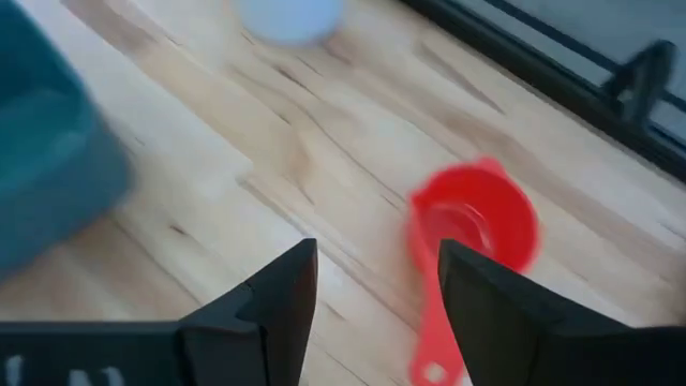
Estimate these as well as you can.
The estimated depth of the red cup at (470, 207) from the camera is 253 millimeters.
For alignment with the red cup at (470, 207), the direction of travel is right.
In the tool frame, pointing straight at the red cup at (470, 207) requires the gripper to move down.
